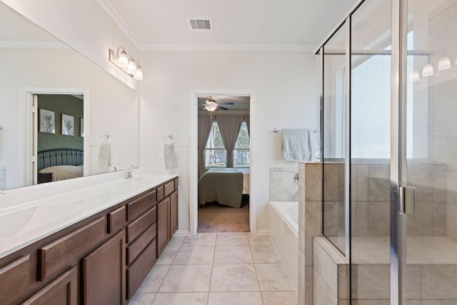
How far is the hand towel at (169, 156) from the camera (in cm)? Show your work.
Endpoints: (168, 143), (168, 169)
Physical size ≈ 35.0 cm
Size in the image = 169 - 143 = 26 px
Focal length ≈ 210 px
Depth = focal length · physical size / size in the image = 210 · 35.0 / 26 = 282.7 cm
